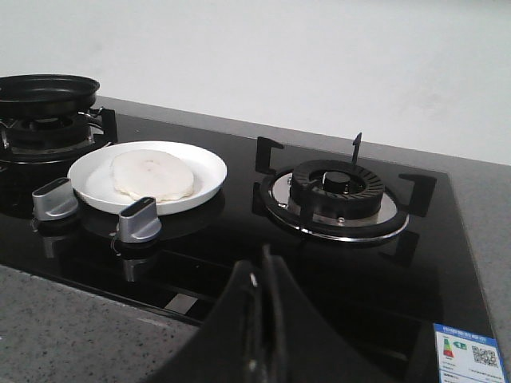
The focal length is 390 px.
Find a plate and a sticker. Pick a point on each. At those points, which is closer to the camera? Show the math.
Plate: pixel (89, 175), depth ≈ 48.6 cm
Sticker: pixel (469, 357), depth ≈ 28.6 cm
Compare the depths: 28.6 < 48.6
Closer: sticker
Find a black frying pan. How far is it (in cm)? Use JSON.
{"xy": [37, 89], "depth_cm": 61.8}
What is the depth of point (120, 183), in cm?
45.0
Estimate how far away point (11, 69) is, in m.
0.905
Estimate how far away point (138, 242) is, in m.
0.378
